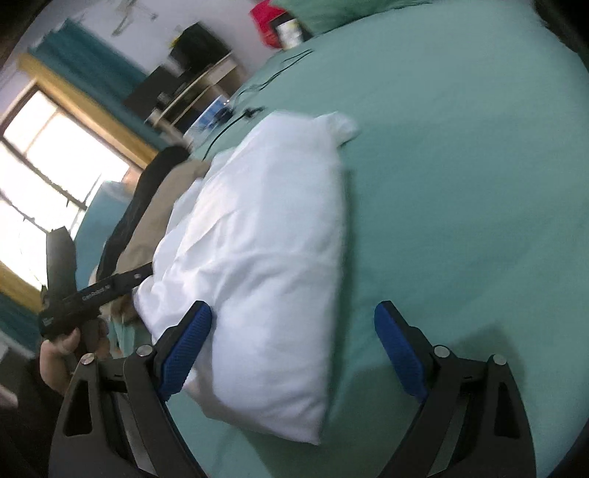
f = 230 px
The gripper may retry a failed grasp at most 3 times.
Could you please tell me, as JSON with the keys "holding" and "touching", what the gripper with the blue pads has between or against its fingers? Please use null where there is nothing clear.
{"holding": null, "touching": "white cloth"}

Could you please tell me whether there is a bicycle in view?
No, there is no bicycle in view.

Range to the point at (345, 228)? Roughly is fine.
12cm.

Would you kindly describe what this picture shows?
A gripper with dark fingers and blue pads reaches towards a bundle of white cloth on a green-covered surface, with another gripping tool, a window and curtains seen at the left.

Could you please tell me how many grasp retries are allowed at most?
3 times

